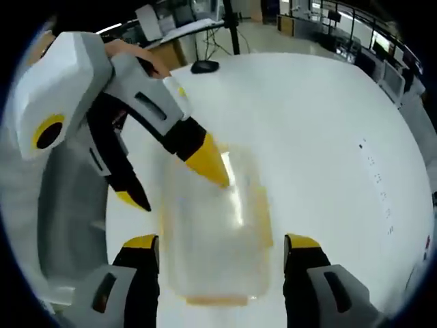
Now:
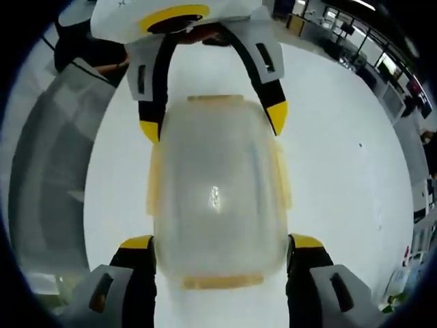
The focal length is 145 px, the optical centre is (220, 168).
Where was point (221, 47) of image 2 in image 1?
[210, 73]
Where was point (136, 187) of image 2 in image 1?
[145, 218]
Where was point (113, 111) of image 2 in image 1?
hidden
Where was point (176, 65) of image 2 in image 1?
hidden
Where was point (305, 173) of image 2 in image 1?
[293, 192]
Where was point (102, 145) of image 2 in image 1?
hidden
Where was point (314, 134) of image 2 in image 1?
[303, 149]
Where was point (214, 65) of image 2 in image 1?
[202, 96]
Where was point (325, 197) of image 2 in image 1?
[317, 213]
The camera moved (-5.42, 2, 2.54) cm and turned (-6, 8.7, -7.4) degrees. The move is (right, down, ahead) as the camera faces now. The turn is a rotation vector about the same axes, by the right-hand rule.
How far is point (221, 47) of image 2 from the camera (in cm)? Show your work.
In image 1: (210, 73)
Lens distortion: too large to triangulate
Depth by eye ≈ 32.8 cm
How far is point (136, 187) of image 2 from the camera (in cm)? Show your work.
In image 1: (145, 218)
Lens distortion: too large to triangulate
Depth by eye ≈ 18.0 cm
